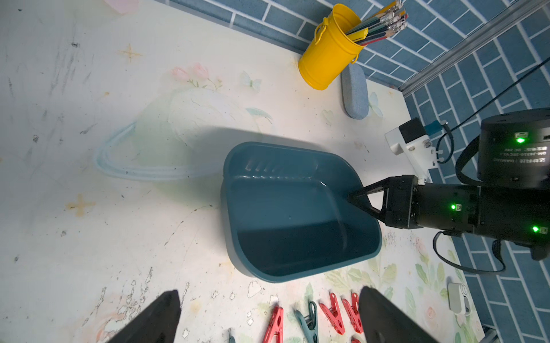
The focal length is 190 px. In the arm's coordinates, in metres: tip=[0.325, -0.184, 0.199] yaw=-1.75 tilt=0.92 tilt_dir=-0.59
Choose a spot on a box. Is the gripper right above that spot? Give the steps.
Box: at (294, 214)
Where the gripper would land: (203, 269)
Offset right in the picture: about 0.134 m
Offset up in the picture: about 0.075 m
Picture right, in the arm's axes = (cos(yaw), sin(yaw)) = (cos(-1.75), sin(-1.75)) = (-0.178, -0.984)
Picture up, in the arm's axes = (-sin(yaw), cos(yaw)) = (0.984, -0.178)
Move = offset right * picture right + offset up * picture up = 0.134 * (-0.178, -0.984) + 0.075 * (0.984, -0.178) = (0.050, -0.145) m
Goal = tip + move = (0.325, -0.184) + (0.050, -0.145) = (0.375, -0.329) m
Distance to move = sqrt(0.050^2 + (-0.145)^2) = 0.153 m
Lined up (within 0.02 m)? 0.153 >= 0.02, so no
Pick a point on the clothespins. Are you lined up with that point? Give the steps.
Clothespins: at (333, 314)
Where the gripper would land: (203, 269)
Offset right in the picture: about 0.212 m
Offset up in the picture: about -0.070 m
Picture right, in the arm's axes = (cos(yaw), sin(yaw)) = (cos(-1.75), sin(-1.75)) = (-0.178, -0.984)
Picture up, in the arm's axes = (-sin(yaw), cos(yaw)) = (0.984, -0.178)
Move = offset right * picture right + offset up * picture up = 0.212 * (-0.178, -0.984) + (-0.070) * (0.984, -0.178) = (-0.107, -0.196) m
Goal = tip + move = (0.325, -0.184) + (-0.107, -0.196) = (0.218, -0.380) m
Distance to move = sqrt((-0.107)^2 + (-0.196)^2) = 0.223 m
Lined up (within 0.02 m)? 0.223 >= 0.02, so no
